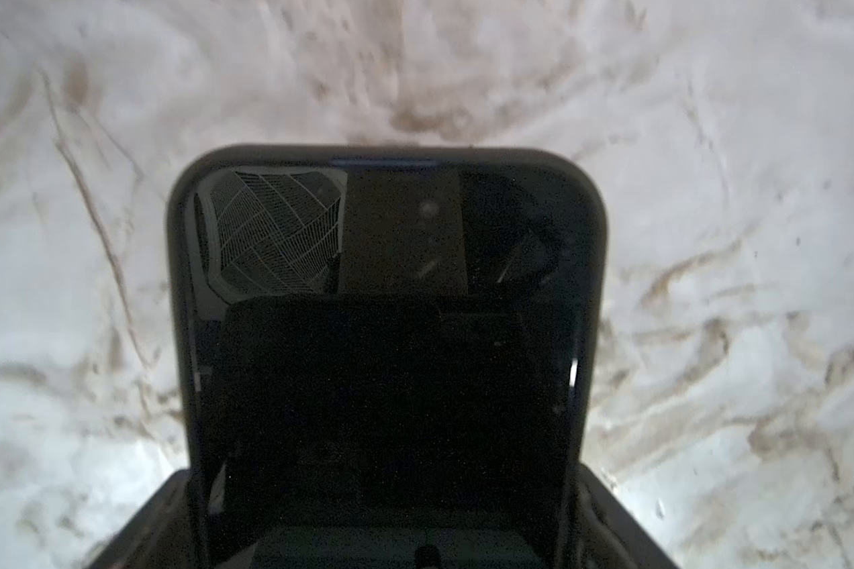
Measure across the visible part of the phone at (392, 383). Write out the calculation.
Actual span ≈ 7.5 cm
Edges: (181, 383), (589, 383)
Span in pixels = 589 - 181 = 408 px
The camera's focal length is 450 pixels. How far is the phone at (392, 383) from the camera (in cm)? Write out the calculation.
Distance = focal length * actual span / span in pixels = 450 * 7.5 / 408 = 8.3 cm
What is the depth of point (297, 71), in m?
0.136
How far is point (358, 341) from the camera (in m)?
0.081
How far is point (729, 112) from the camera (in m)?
0.131
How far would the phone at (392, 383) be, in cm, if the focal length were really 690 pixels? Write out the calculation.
Distance = focal length * actual span / span in pixels = 690 * 7.5 / 408 = 12.7 cm
